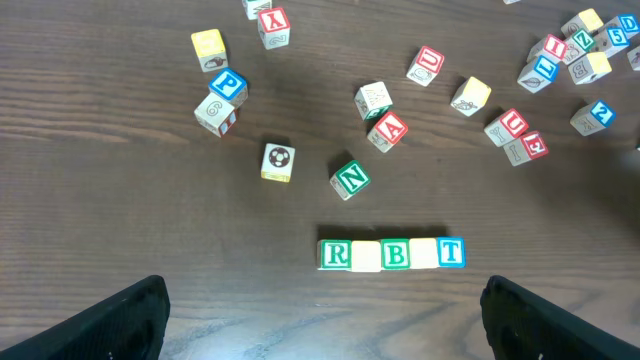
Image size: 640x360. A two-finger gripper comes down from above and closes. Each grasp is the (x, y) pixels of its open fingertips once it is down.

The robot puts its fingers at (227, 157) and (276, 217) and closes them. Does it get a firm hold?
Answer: No

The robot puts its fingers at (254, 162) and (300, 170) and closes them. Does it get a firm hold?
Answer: Yes

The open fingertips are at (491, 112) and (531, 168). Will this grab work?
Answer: Yes

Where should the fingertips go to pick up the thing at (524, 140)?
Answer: [[486, 152], [533, 129]]

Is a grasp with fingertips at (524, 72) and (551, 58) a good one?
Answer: No

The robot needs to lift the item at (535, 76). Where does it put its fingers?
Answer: [[514, 58], [551, 95]]

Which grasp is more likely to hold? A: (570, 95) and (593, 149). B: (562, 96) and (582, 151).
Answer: A

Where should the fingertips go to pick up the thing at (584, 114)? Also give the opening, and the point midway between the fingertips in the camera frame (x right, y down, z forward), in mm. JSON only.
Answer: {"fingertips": [[570, 107], [600, 134]], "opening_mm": 53, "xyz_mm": [356, -81, 434]}

